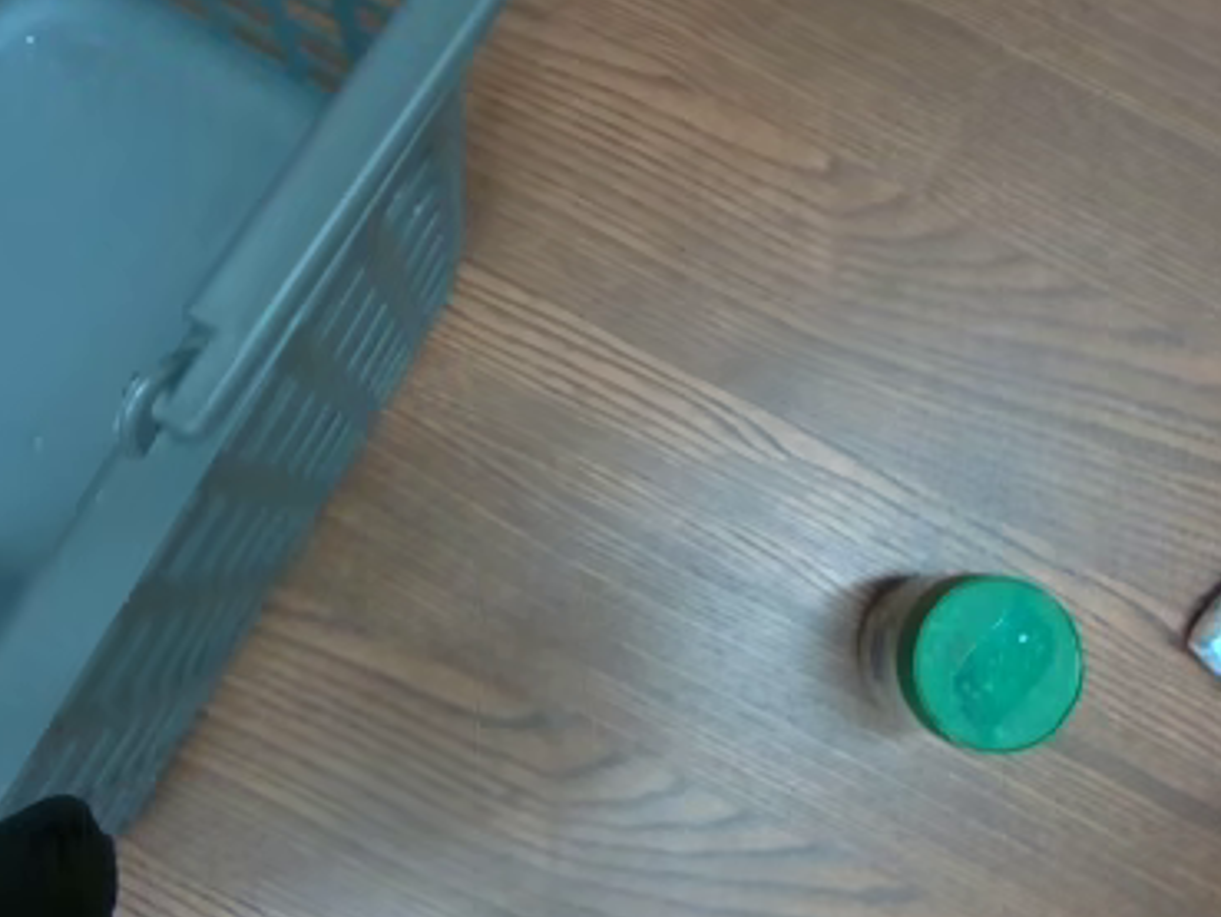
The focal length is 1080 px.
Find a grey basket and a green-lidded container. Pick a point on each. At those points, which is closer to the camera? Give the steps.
Grey basket: pixel (47, 147), depth: about 46.9 cm
Green-lidded container: pixel (967, 637), depth: about 39.5 cm
Depths: 39.5 < 46.9
Closer: green-lidded container
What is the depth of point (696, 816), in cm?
46.4
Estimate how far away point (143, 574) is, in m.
0.220
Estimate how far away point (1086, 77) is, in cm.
51.4
